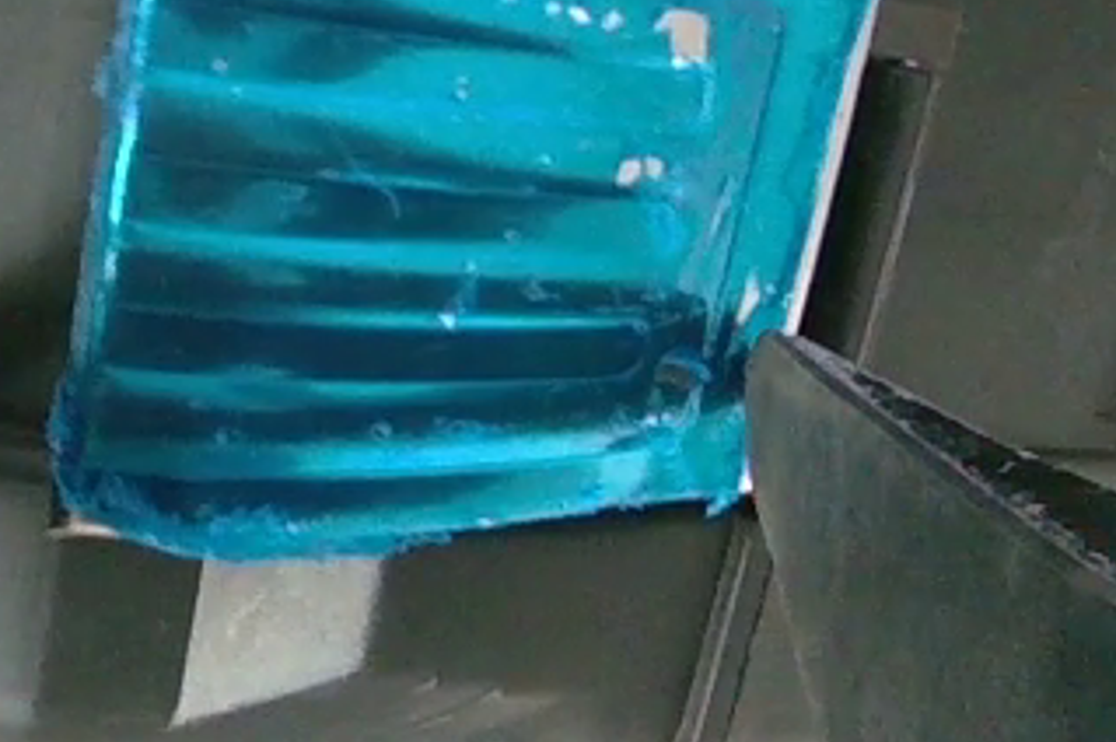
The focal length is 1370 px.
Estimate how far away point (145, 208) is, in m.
0.14
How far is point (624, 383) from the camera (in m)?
0.15
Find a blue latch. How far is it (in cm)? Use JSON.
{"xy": [446, 215], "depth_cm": 14.2}
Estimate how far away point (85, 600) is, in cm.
15.6
